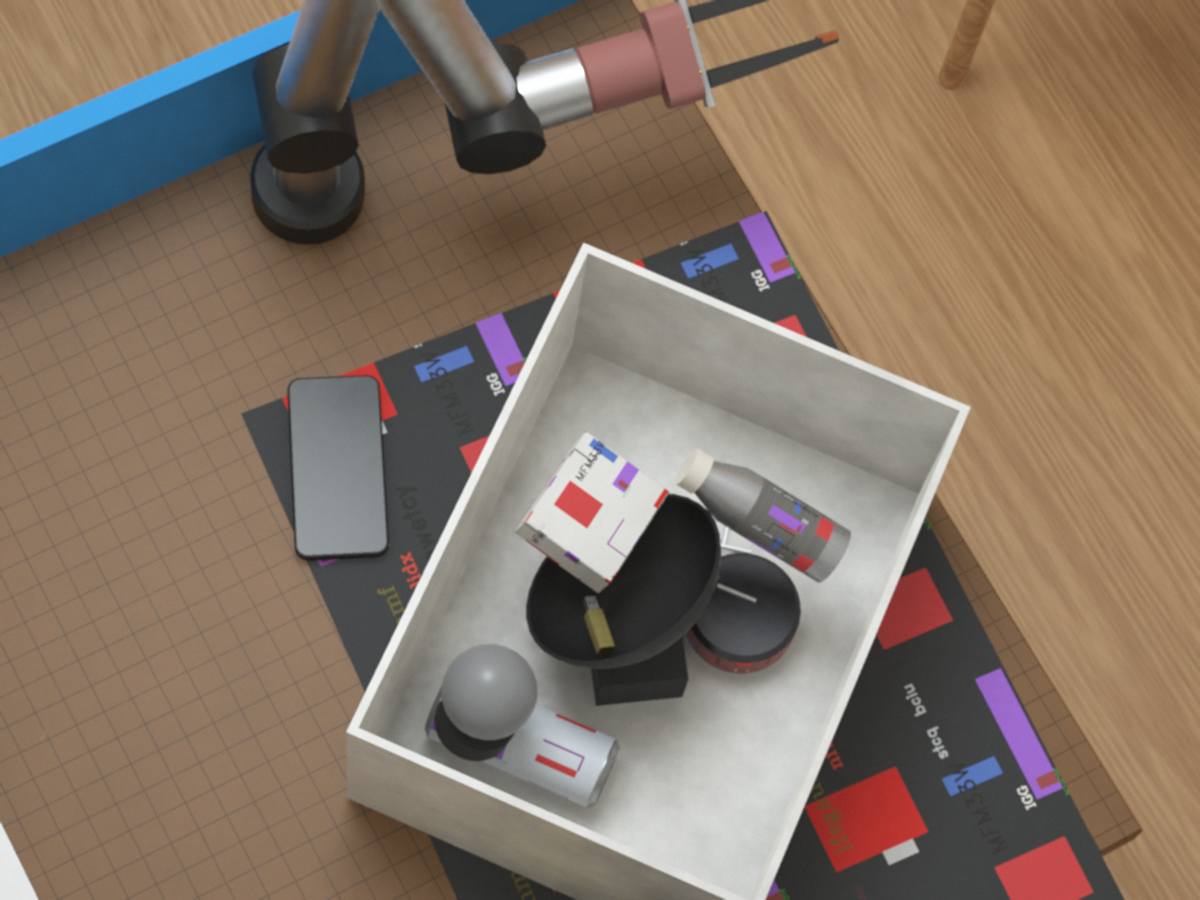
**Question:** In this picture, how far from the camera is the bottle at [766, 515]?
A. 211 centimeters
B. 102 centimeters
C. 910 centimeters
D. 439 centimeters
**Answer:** A. 211 centimeters

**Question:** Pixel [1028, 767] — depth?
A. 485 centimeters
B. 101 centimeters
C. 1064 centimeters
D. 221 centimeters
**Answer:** D. 221 centimeters

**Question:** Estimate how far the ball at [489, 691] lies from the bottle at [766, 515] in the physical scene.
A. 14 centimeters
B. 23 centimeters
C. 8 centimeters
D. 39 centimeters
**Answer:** B. 23 centimeters

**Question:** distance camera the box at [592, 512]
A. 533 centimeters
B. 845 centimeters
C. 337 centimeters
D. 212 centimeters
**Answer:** D. 212 centimeters

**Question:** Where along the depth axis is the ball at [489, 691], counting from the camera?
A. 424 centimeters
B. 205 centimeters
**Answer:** B. 205 centimeters

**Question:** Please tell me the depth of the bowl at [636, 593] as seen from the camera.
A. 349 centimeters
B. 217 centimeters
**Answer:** B. 217 centimeters

